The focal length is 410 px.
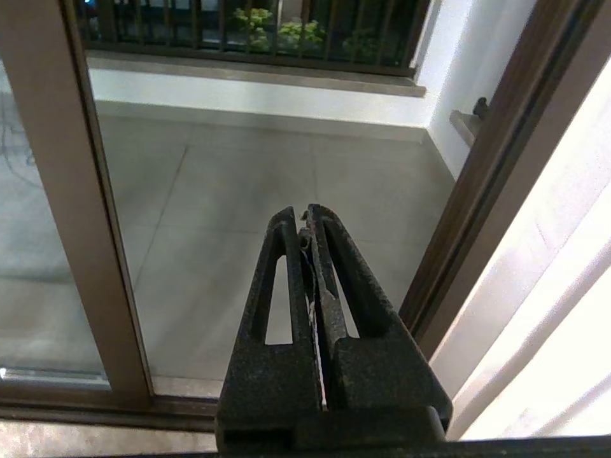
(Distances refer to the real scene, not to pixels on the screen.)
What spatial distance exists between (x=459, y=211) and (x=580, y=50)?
0.281 metres

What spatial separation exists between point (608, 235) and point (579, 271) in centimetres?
6.0

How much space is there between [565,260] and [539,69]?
0.739 ft

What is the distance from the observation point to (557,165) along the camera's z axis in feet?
1.643

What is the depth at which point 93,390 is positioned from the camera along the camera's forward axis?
944 millimetres

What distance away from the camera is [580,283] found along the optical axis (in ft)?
1.666

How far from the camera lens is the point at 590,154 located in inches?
18.07

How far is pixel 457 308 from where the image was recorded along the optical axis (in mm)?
741

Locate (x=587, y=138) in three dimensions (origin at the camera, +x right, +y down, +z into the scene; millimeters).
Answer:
(298, -96, 460)

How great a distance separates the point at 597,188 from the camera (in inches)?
18.07

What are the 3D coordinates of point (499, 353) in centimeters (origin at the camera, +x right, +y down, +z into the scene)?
(30.4, 19.8, 67.0)

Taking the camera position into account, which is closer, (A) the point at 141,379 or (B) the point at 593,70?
(B) the point at 593,70

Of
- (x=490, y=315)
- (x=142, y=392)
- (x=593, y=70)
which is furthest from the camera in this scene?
(x=142, y=392)

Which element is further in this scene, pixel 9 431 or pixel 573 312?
pixel 9 431

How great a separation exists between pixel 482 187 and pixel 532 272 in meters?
0.135

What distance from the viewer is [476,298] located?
703mm

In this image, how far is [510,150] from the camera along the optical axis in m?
0.561
